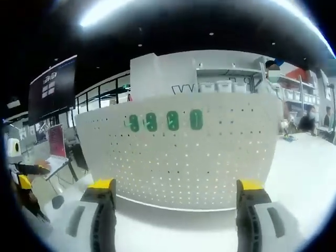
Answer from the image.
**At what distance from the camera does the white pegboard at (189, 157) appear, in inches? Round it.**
around 10 in

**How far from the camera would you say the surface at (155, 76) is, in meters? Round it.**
around 2.51 m

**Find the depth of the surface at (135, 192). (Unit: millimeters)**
around 335 mm

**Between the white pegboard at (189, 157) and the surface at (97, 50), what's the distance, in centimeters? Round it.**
around 298 cm

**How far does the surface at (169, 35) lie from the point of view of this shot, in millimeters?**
around 1699 mm

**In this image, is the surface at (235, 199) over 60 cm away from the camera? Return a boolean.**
false

